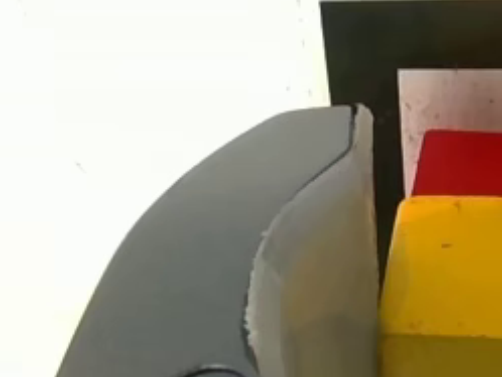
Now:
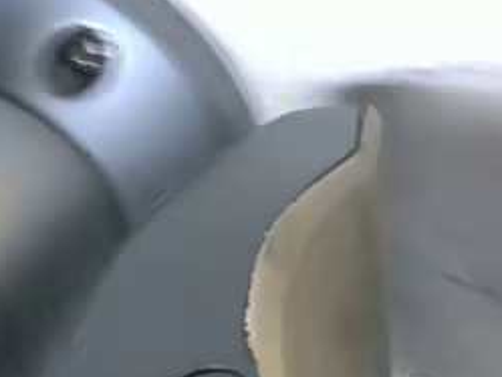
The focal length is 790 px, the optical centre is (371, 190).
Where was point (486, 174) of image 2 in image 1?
out of view
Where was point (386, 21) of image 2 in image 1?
out of view
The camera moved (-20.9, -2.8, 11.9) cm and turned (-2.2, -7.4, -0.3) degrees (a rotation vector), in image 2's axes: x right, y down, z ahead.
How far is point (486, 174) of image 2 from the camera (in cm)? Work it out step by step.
Match in image 1: out of view, so can't triangulate
Estimated depth ≈ 15.4 cm
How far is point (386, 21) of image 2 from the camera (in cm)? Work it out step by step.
Match in image 1: out of view, so can't triangulate
Estimated depth ≈ 14.0 cm
